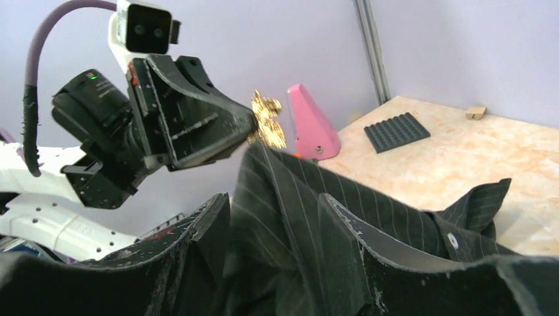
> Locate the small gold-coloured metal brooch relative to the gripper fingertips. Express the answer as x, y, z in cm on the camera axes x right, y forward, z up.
[-0.5, 3.8, 5.5]
